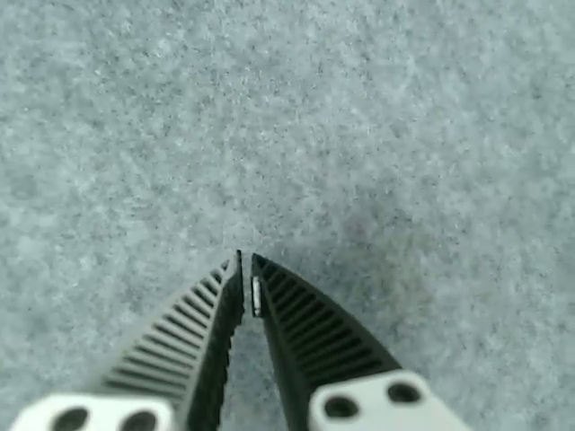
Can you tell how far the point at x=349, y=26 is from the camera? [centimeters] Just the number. 16.3
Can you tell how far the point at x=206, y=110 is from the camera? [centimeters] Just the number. 14.9
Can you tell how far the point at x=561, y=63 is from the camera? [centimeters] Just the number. 18.3
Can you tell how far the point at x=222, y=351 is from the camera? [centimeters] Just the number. 10.1
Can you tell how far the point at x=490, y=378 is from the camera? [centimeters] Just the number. 16.7
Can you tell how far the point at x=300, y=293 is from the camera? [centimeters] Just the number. 10.8
